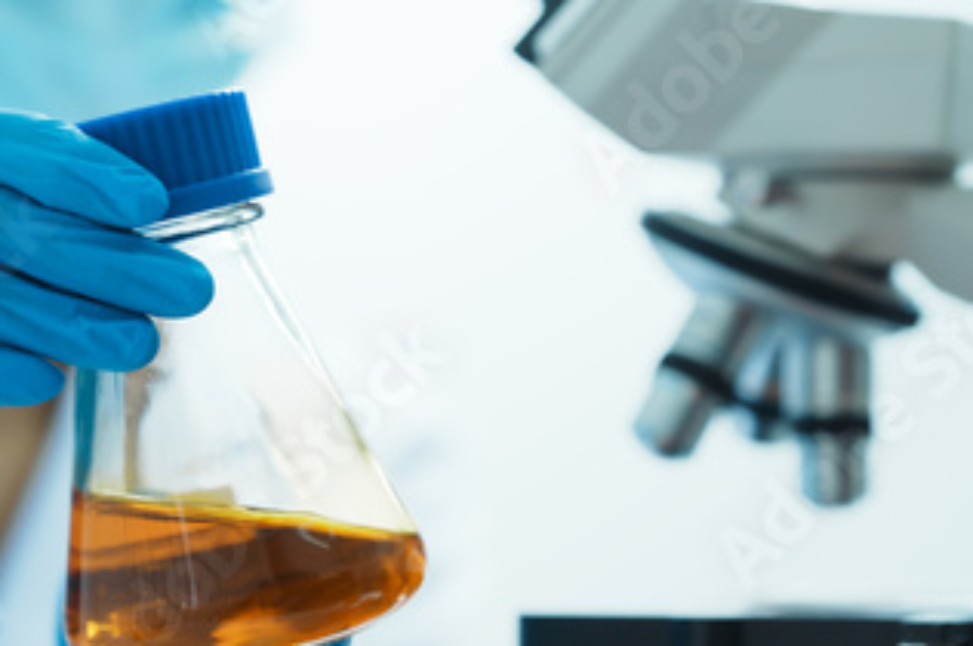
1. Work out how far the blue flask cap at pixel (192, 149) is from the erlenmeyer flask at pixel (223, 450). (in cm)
That's roughly 7.0 cm.
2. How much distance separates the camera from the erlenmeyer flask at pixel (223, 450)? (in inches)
Approximately 23.5 in.
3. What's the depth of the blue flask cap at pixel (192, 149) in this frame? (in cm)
57.9 cm.
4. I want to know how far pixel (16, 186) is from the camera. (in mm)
I'd estimate 631 mm.
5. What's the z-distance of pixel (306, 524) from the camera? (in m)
It's 0.589 m away.
